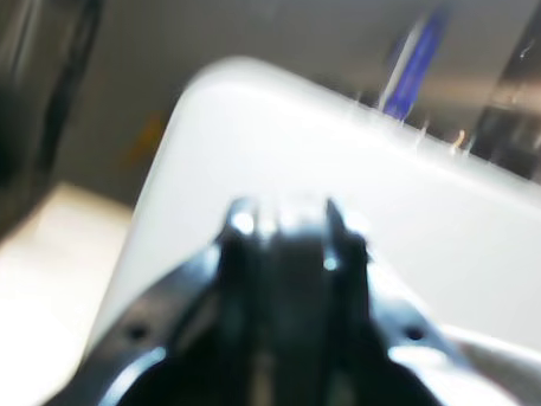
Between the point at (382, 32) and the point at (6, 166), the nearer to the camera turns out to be the point at (6, 166).
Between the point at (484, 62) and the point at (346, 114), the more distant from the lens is the point at (484, 62).
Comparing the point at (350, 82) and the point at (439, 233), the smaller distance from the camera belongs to the point at (439, 233).
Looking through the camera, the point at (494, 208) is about 69cm away.
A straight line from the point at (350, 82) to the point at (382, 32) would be 26cm long.
